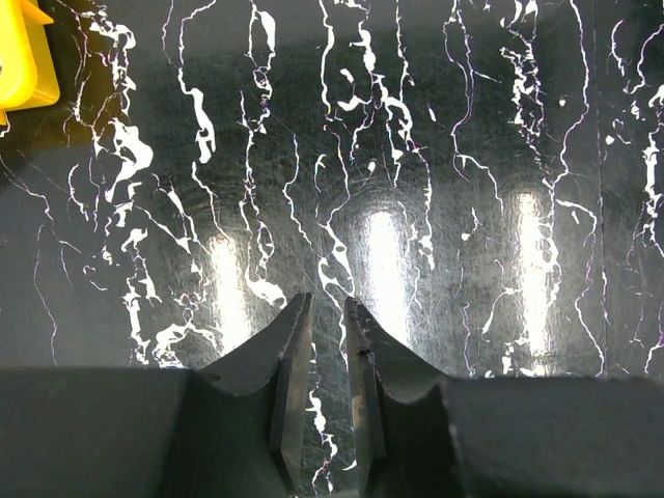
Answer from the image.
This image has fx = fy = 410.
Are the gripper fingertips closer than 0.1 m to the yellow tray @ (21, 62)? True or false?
False

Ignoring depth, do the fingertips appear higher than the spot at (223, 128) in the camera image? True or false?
False

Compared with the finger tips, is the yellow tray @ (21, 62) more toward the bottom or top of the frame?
Top

